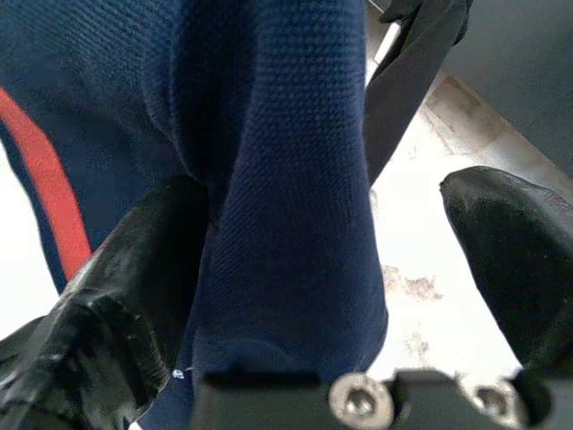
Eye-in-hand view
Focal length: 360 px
**Question:** Say the depth of the surface at column 67, row 186. Measure in mm. Tell me briefly.
**Answer:** Maybe 121 mm.

**Question:** Depth reading at the surface at column 334, row 144? Measure in mm. Answer in a sentence.
**Answer:** I'd say 62 mm.

**Question:** how far away is the surface at column 209, row 202 from the camera in this shot
Measure in mm. Tell me briefly.
**Answer:** Estimated at 86 mm.

**Question:** what depth is the surface at column 471, row 191 at
Measure in mm. Answer in a sentence.
**Answer:** The camera is 90 mm from the surface at column 471, row 191.

**Question:** Please report the distance between the lens and the surface at column 234, row 252. Measure in mm. Tell me briefly.
**Answer:** Estimated at 76 mm.

**Question:** How much distance lies between the surface at column 533, row 292 and the surface at column 155, row 219, point to point? Measure in mm. Tell me briefly.
**Answer:** 72 mm or so.

**Question:** What is the direct line distance between the surface at column 234, row 252 and the surface at column 471, row 191? Measure in mm. Answer in a sentence.
**Answer:** They're about 60 mm apart.

**Question:** Distance of the surface at column 155, row 219 from the lens? Measure in mm. Tell me briefly.
**Answer:** Around 71 mm.

